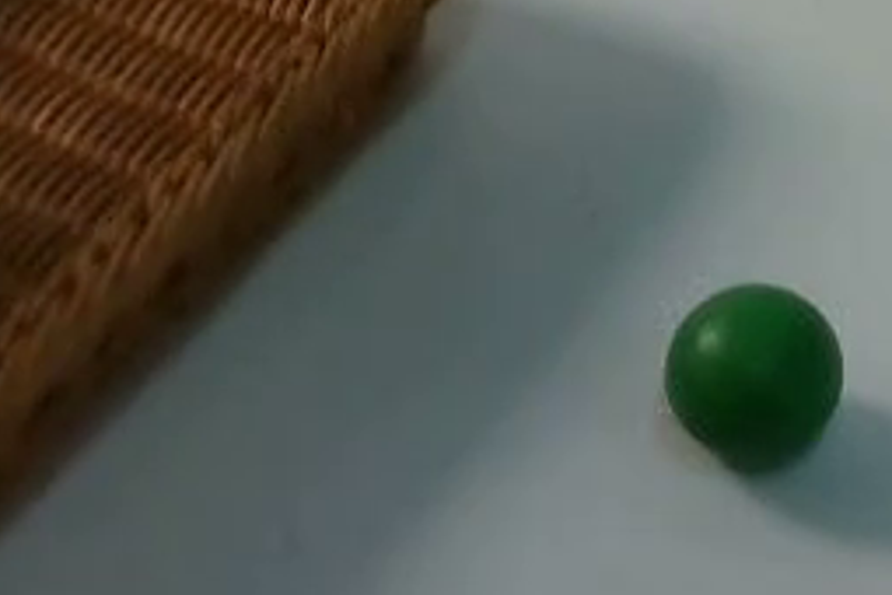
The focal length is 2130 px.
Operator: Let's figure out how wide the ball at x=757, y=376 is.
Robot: 4.4 centimetres
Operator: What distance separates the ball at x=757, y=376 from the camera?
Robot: 51.6 centimetres
